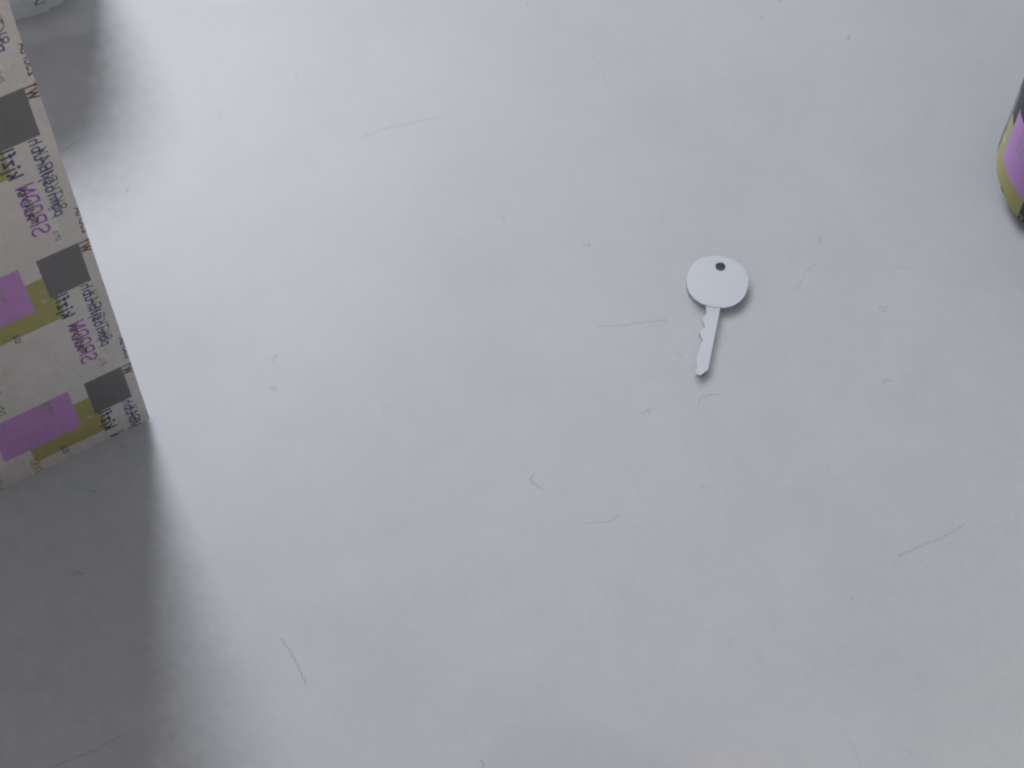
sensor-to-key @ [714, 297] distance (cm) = 71.7
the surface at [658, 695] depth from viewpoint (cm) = 64.0
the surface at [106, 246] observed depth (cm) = 73.1
